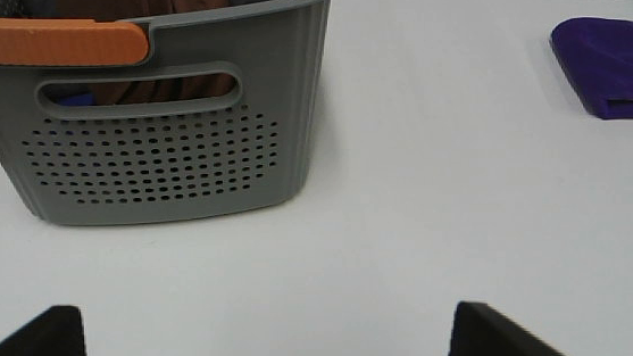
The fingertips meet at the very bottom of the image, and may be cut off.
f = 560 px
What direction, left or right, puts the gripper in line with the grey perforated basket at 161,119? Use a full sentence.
To bring the tool in line with the grey perforated basket at 161,119, nudge it left.
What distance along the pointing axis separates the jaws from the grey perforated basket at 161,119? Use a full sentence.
Moving straight along its axis, the tool tip reaches the level of the grey perforated basket at 161,119 after 0.245 m.
